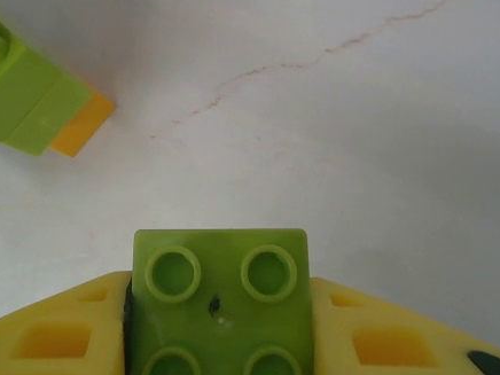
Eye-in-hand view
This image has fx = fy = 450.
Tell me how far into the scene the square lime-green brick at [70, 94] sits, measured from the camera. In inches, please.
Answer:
About 6.5 inches.
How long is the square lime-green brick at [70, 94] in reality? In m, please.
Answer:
About 0.032 meters.
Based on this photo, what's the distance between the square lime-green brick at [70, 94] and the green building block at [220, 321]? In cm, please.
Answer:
About 11.4 centimeters.
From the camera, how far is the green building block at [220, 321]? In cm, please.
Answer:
About 7.5 centimeters.
